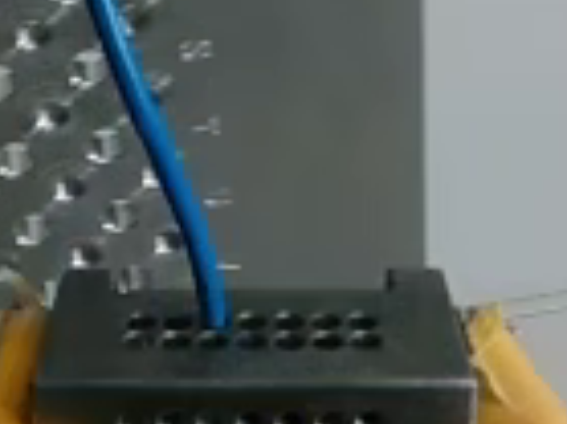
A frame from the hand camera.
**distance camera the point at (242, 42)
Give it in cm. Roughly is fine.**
about 26 cm

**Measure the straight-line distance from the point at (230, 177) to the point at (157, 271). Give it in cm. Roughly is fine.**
about 3 cm

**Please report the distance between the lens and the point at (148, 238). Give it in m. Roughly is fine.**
about 0.29 m

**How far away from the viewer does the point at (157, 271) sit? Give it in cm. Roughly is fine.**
about 29 cm

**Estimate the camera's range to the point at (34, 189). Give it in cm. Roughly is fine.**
about 27 cm

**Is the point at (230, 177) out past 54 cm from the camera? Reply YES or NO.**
NO

